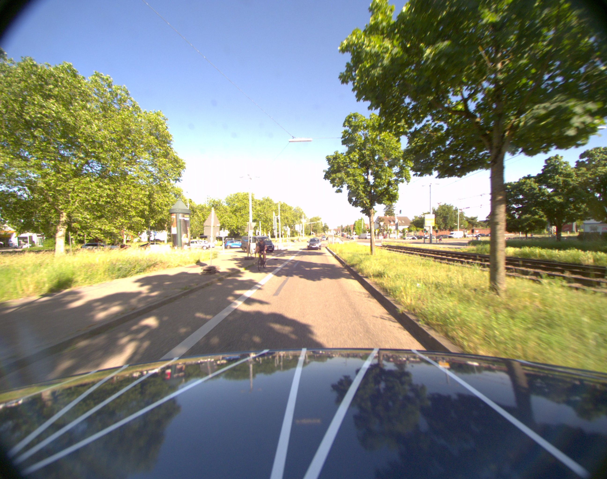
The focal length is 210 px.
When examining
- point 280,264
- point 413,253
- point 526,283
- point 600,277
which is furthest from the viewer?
point 413,253

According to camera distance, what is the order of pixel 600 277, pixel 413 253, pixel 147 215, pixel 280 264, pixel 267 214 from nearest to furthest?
pixel 600 277 < pixel 280 264 < pixel 413 253 < pixel 147 215 < pixel 267 214

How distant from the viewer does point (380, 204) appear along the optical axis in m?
15.9

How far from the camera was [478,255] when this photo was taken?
15931 mm

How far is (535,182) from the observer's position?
102ft

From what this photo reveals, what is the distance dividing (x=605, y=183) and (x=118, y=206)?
61.1 metres

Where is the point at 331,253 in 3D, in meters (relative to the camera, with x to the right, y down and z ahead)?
(2.64, 1.20, 21.31)

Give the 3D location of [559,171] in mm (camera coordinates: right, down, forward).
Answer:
(32988, -9137, 27600)

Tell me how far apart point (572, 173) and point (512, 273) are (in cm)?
3188

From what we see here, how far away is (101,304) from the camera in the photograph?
5.57 meters

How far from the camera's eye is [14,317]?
457cm

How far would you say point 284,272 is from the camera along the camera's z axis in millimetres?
10553

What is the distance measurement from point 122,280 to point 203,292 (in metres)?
3.77

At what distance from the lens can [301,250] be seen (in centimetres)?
2833

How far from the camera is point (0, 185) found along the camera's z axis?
19940 mm

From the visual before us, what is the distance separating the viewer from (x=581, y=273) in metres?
9.03

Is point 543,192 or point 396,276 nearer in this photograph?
point 396,276

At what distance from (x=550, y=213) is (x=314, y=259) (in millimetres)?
34386

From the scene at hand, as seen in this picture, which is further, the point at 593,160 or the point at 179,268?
the point at 593,160

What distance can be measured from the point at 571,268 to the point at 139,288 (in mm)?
17559

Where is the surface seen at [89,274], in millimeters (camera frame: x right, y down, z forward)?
(-7841, 1178, 7773)

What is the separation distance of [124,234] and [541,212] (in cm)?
5020
